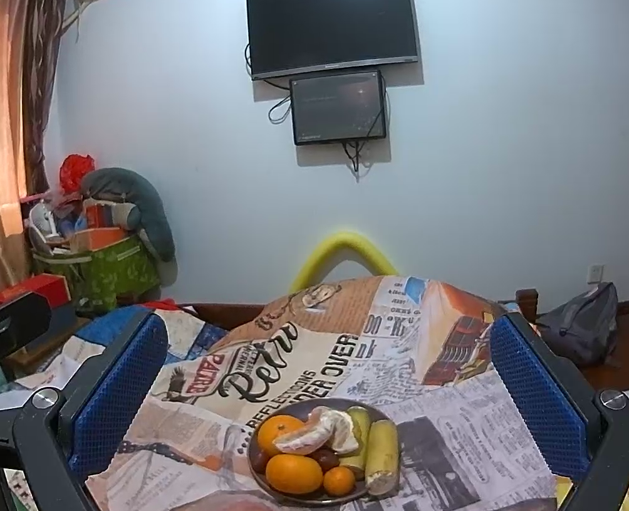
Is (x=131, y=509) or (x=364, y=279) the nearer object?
(x=131, y=509)

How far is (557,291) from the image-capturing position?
1.633 meters

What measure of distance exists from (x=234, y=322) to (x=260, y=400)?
661mm

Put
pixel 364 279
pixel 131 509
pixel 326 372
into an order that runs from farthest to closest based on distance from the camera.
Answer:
pixel 364 279 > pixel 326 372 > pixel 131 509

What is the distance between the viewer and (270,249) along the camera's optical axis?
1.834 meters

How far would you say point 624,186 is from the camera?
1.407 metres

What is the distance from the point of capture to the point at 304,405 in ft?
1.797

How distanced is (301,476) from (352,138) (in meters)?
1.389

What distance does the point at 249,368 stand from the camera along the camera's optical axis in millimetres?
714

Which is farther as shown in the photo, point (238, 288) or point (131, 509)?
point (238, 288)

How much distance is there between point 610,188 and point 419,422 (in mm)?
1651

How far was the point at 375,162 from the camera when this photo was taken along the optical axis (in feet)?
5.335

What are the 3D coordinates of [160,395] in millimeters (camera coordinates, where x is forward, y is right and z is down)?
(608, -267, 250)

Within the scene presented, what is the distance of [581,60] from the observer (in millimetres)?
1287

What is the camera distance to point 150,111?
176.5 centimetres

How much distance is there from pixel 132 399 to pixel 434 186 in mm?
1649

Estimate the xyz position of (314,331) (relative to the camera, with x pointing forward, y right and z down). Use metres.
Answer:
(0.817, -0.001, 0.163)

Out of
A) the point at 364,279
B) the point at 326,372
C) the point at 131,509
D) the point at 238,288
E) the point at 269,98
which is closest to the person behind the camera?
the point at 131,509

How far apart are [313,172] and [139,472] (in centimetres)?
145.7

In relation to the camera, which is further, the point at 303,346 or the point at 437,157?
the point at 437,157

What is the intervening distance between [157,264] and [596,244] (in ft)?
7.425

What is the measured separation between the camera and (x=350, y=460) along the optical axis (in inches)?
16.28

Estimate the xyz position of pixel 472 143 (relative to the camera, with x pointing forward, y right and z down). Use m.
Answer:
(1.516, 0.680, -0.469)
